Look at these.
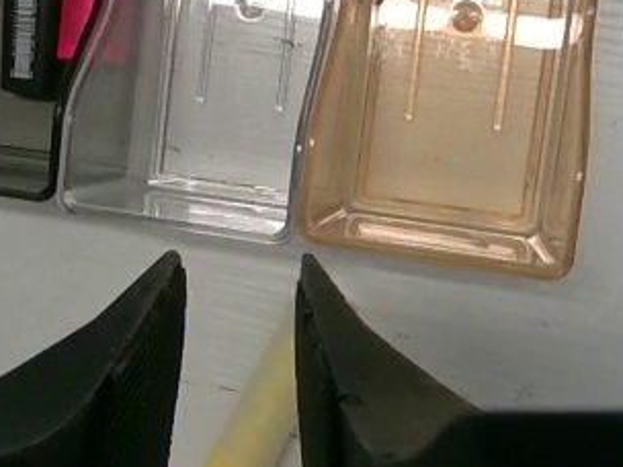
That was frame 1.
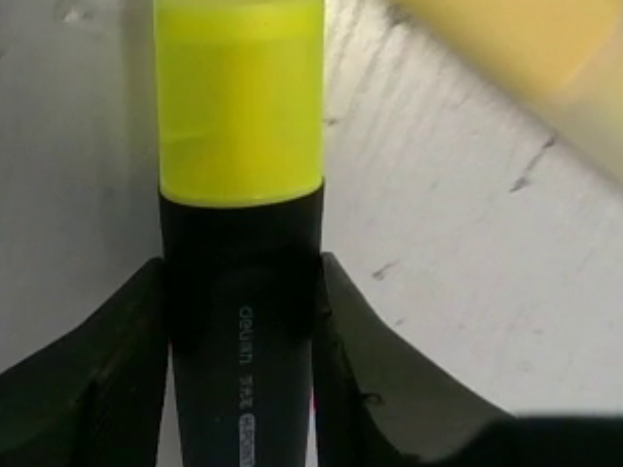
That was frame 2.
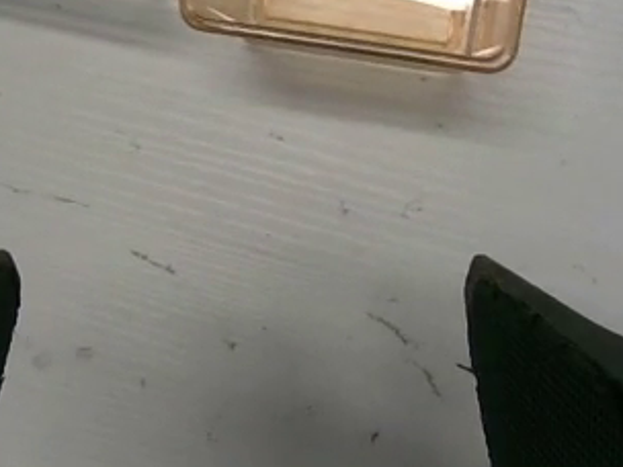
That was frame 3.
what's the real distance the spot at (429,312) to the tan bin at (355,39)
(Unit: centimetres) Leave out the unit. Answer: 8.9
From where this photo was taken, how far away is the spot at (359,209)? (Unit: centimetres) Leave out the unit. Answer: 25.6
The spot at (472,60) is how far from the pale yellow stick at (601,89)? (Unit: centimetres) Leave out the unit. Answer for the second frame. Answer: 2.2
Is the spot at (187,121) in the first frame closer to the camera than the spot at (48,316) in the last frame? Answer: no
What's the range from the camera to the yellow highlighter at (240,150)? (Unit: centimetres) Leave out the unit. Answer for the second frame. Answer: 11.9
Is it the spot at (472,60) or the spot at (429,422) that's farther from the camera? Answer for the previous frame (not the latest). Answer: spot at (472,60)
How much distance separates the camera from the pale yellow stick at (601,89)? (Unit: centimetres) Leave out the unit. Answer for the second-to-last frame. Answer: 13.1
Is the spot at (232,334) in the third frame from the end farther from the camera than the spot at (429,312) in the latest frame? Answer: yes
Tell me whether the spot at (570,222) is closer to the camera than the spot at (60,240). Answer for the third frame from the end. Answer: yes
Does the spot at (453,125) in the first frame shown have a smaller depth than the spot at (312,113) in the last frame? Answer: no
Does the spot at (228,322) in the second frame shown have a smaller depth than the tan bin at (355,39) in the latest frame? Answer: yes
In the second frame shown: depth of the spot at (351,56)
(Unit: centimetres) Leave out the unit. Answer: 13.6
